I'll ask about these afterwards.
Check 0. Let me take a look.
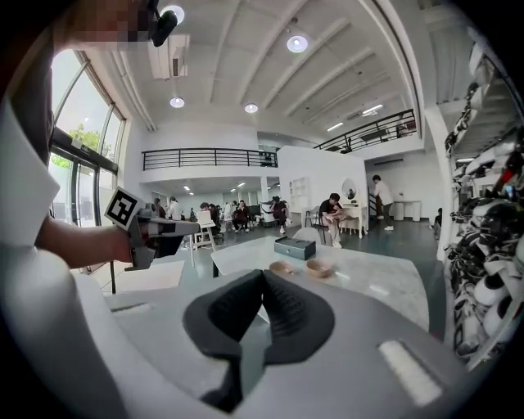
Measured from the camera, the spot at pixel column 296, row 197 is 512 centimeters away.
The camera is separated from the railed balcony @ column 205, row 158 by 497 centimeters.
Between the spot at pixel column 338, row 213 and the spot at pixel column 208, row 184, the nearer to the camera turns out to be the spot at pixel column 338, row 213.
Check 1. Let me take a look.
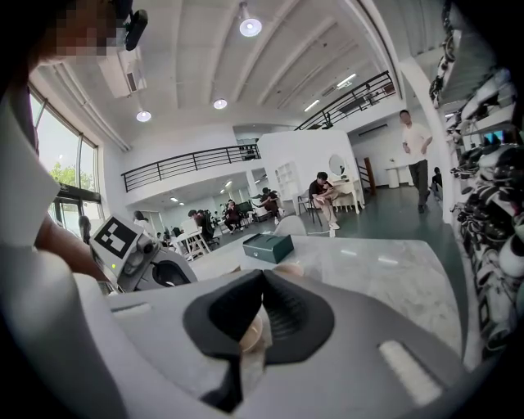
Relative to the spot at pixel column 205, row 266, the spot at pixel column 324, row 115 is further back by 364 centimeters.
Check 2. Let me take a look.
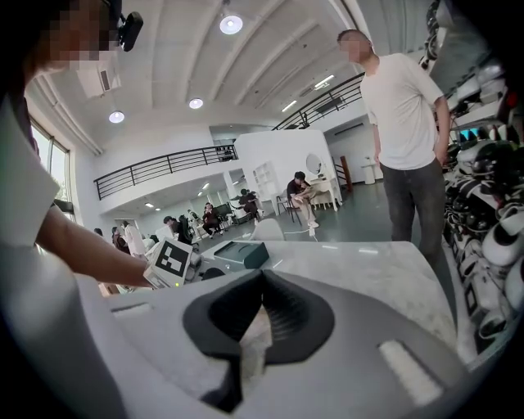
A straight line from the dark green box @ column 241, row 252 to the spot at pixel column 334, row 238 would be 180 centimeters long.
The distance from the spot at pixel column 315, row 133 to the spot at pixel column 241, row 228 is 379 centimeters.
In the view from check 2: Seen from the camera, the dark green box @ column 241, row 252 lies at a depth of 55 centimeters.
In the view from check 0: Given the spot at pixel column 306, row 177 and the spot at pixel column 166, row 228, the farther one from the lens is the spot at pixel column 306, row 177.
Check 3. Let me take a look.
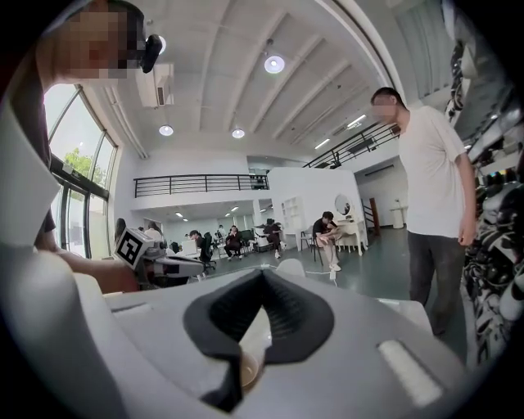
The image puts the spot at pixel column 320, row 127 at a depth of 637 centimeters.
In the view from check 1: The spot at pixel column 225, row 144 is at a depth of 534 centimeters.
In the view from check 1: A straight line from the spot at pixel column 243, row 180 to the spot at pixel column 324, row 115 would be 516 centimeters long.
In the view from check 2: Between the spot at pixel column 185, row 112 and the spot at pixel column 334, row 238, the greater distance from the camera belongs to the spot at pixel column 185, row 112.
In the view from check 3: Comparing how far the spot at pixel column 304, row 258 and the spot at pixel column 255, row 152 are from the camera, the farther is the spot at pixel column 255, row 152.
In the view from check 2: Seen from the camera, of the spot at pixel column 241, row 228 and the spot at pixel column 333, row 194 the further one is the spot at pixel column 241, row 228.
